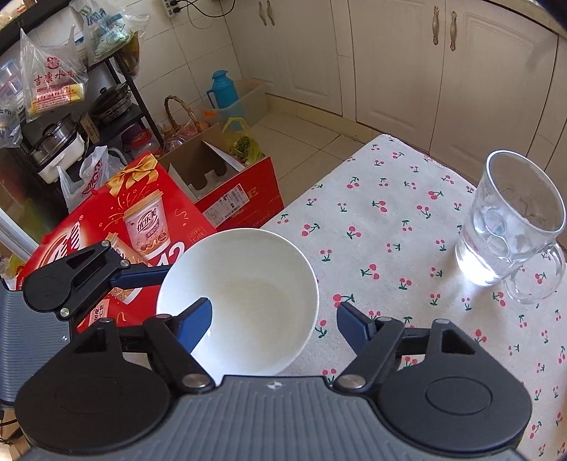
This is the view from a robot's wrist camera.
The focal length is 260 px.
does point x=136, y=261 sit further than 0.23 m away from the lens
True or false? true
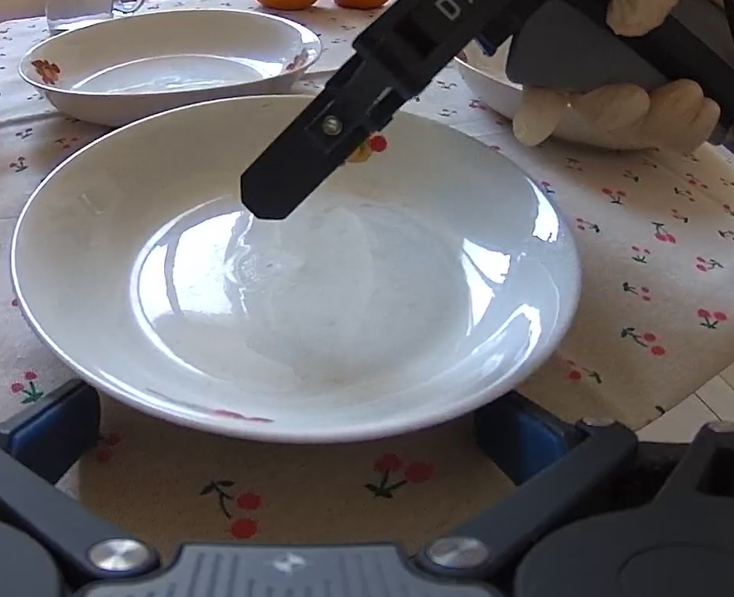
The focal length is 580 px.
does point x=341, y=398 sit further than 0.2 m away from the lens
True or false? false
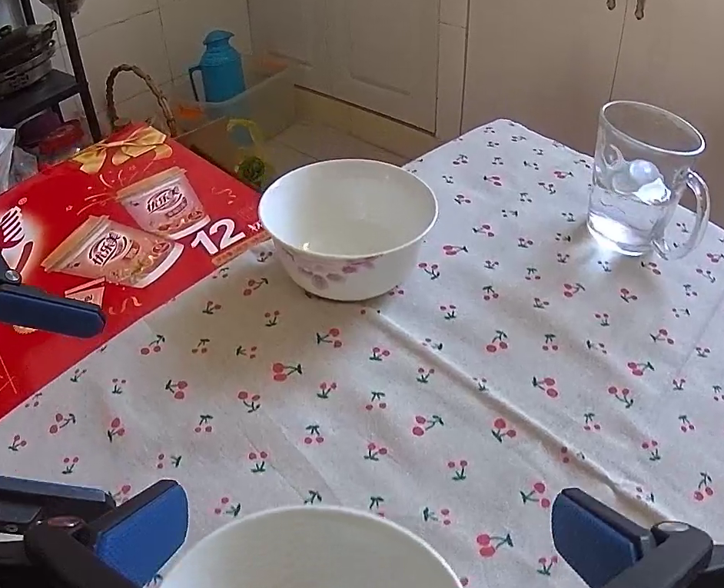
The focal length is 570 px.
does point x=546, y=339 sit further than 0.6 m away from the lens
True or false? false
